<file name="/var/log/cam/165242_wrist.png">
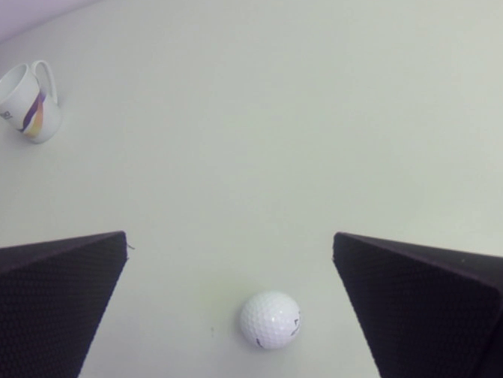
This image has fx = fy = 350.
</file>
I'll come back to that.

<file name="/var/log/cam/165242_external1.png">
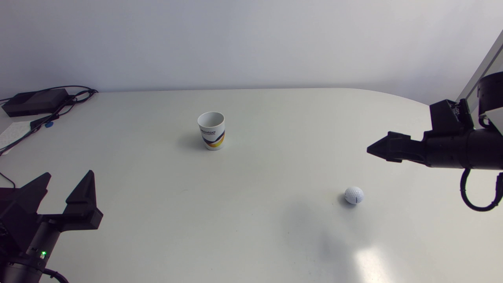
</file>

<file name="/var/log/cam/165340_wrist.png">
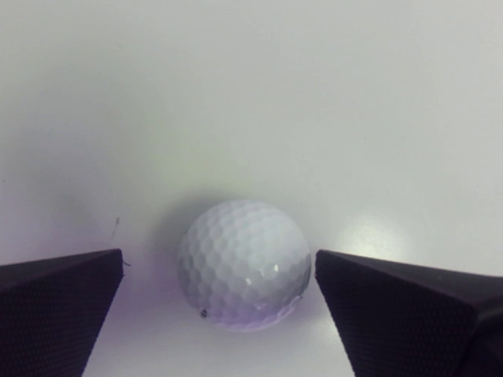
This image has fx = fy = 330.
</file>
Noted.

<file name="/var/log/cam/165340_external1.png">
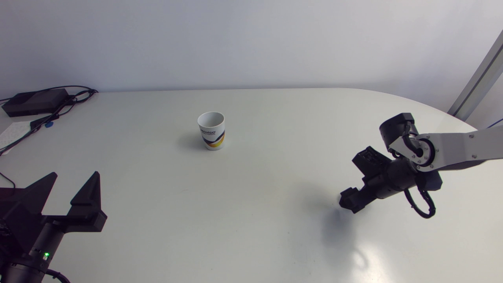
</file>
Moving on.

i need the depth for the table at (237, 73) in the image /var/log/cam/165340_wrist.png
About 13.8 cm.
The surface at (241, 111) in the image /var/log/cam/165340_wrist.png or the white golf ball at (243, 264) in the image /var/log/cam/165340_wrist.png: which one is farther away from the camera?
The surface at (241, 111) in the image /var/log/cam/165340_wrist.png.
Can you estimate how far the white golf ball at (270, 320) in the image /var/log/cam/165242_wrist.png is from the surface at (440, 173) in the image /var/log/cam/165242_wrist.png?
About 19.1 cm.
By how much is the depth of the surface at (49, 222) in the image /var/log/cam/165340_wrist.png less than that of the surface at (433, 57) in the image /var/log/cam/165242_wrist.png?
20.6 cm.
